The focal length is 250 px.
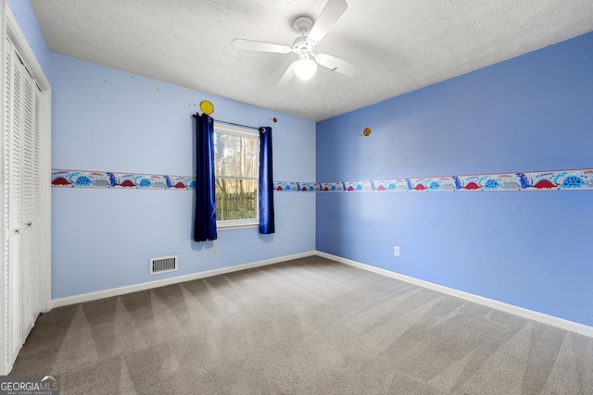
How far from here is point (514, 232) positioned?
2424 mm

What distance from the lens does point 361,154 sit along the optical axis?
3.83m

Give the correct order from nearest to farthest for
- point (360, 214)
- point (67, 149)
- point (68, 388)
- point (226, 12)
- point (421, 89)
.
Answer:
point (68, 388)
point (226, 12)
point (67, 149)
point (421, 89)
point (360, 214)

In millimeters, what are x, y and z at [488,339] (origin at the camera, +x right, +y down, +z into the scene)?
(1521, 1122, 1984)

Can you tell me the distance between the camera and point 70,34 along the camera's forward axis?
6.98 feet

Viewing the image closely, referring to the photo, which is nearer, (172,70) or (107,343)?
(107,343)

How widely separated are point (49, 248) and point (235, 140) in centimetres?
238

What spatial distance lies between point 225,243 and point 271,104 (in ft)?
6.99

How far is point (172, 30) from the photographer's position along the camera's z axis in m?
2.06

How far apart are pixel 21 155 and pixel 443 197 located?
12.7 ft

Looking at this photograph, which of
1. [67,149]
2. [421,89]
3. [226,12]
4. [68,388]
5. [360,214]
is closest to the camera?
[68,388]

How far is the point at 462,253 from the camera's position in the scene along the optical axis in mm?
2773

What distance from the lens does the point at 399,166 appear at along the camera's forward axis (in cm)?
337

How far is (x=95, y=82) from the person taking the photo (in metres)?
2.60

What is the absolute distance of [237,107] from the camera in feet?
11.9

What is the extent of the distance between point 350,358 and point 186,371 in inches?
42.4

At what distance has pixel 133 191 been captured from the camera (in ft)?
9.29

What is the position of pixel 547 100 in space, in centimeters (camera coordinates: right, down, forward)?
(225, -87, 225)

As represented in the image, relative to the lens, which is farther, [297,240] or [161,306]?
[297,240]

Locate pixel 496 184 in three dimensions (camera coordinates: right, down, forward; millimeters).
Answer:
(2020, -131, 2537)

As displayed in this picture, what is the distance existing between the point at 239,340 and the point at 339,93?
300cm

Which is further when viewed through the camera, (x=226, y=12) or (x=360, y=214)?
(x=360, y=214)

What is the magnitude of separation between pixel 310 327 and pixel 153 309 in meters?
1.53
